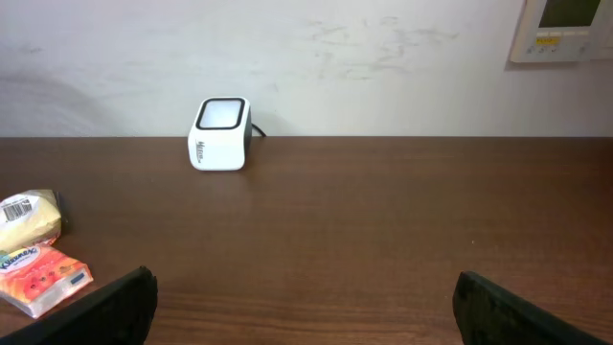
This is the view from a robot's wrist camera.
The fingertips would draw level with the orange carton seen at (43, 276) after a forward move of 5.7 inches.
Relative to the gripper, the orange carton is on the left.
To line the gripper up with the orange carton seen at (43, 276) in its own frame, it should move 9.5 inches to the left and 5.4 inches down.
